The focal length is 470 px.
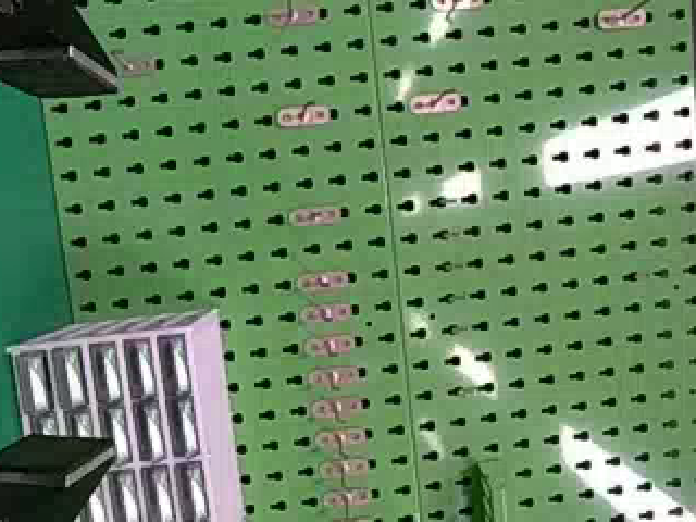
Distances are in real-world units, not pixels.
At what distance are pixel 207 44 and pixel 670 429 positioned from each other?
951 mm

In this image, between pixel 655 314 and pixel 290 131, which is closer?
pixel 290 131

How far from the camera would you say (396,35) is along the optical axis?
70.5 cm

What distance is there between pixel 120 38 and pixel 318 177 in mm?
366

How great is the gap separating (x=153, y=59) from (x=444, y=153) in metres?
0.46

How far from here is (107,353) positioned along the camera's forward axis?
555 mm

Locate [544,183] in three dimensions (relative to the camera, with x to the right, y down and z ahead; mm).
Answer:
(305, -120, 731)

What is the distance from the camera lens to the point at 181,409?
0.56 meters

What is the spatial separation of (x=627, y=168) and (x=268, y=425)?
0.69m

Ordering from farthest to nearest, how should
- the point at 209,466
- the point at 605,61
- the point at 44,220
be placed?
the point at 605,61, the point at 44,220, the point at 209,466

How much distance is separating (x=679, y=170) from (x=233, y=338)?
29.29 inches

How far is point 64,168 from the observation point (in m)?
0.69

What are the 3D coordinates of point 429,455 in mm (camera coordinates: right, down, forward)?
(132, 316, 759)

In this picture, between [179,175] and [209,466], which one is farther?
[179,175]

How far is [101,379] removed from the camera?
56.1cm

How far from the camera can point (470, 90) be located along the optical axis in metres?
0.72

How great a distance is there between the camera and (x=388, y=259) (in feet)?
2.38

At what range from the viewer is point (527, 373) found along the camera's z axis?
74.8 cm

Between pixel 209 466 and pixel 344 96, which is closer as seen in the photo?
pixel 209 466

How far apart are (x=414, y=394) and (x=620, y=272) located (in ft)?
1.25

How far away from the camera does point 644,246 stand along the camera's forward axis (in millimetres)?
746

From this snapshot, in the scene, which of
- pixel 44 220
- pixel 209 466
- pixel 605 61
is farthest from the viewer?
pixel 605 61

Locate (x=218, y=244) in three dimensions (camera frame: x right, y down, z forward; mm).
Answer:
(-196, -25, 709)
